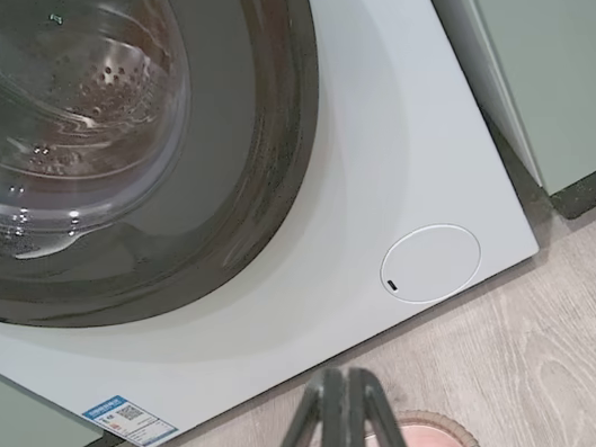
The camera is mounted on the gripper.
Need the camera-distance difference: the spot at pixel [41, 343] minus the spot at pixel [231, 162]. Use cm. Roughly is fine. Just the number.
14
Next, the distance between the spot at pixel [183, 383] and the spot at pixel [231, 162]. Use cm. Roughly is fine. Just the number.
34
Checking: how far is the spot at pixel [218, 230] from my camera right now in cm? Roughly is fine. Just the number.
52
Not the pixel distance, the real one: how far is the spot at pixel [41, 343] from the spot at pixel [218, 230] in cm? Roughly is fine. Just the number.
28
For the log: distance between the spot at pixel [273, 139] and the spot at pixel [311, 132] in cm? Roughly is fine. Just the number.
3
